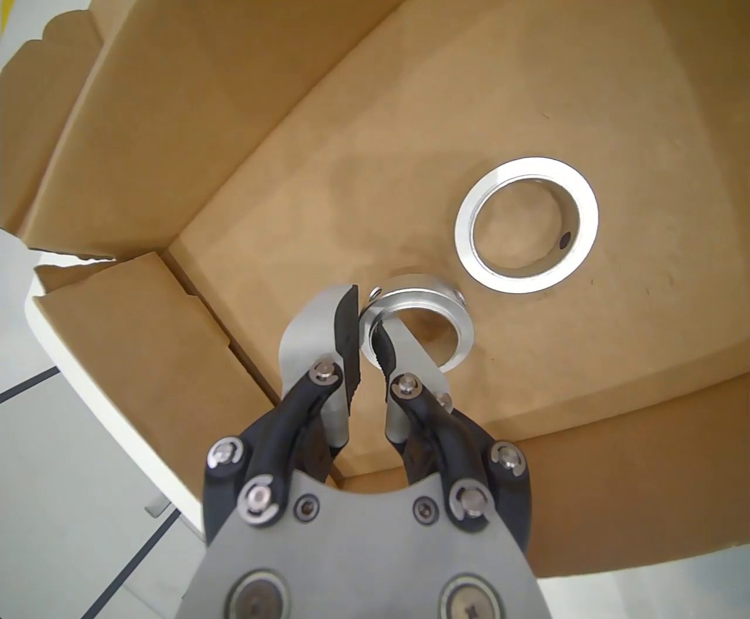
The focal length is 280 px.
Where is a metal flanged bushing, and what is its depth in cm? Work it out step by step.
Location: (574, 194)
Edges: (455, 225), (597, 225)
Size in the image = 597 - 455 = 142 px
Actual size ~ 4.9 cm
Distance from the camera = focal length * actual size / size in the image = 280 * 4.9 / 142 = 9.7 cm
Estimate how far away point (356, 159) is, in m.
0.12
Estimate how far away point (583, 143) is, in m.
0.10
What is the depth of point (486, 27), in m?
0.09
